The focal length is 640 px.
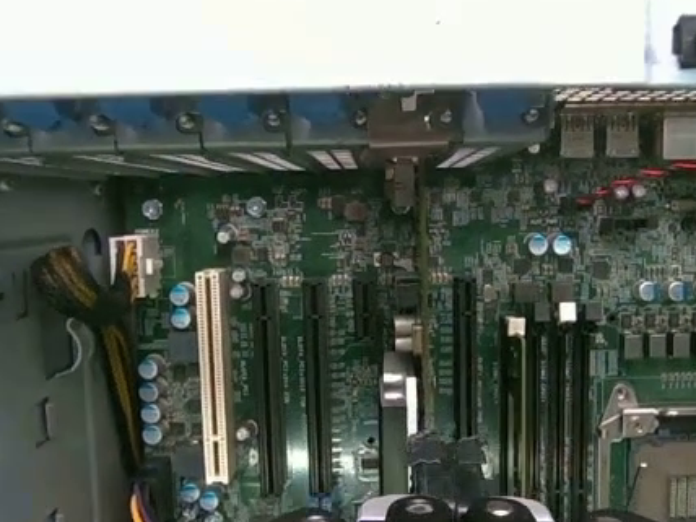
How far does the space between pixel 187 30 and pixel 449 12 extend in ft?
0.147

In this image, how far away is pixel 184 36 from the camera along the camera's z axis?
112 mm

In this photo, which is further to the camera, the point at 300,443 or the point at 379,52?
the point at 300,443

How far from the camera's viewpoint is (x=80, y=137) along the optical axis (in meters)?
0.156

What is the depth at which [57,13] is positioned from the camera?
112 millimetres

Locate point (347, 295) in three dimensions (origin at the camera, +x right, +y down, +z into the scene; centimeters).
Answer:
(0.0, 1.4, 26.5)

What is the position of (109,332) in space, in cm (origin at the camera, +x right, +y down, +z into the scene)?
(-8.9, 2.7, 24.9)

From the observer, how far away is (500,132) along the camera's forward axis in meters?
0.151

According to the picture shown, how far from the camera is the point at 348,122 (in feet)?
0.500

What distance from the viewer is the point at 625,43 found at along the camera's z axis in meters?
0.108

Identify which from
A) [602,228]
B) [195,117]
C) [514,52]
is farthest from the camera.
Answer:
[602,228]

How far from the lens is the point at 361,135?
0.503 feet

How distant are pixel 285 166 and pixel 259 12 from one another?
0.400 ft

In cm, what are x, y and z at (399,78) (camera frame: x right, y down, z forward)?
(0.9, -3.2, 11.1)

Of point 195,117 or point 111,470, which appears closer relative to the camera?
point 195,117

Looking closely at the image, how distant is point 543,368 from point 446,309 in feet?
0.158

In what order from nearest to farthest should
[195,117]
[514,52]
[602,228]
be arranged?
[514,52] → [195,117] → [602,228]

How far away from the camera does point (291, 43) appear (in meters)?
0.111

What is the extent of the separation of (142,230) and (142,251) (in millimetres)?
24

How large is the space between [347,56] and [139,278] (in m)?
0.160

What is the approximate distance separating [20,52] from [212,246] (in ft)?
0.512

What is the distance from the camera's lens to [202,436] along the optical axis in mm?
273

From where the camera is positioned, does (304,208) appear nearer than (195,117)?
No
